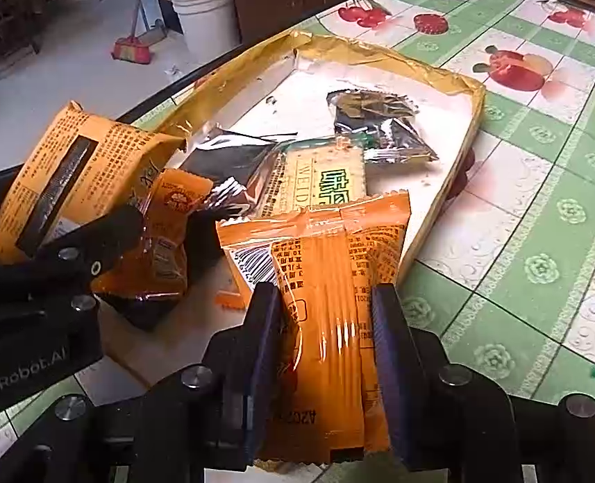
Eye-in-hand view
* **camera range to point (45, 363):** 0.10 m
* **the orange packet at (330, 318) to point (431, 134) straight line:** 0.24 m
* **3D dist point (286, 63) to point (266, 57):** 0.03 m
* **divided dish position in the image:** not in frame
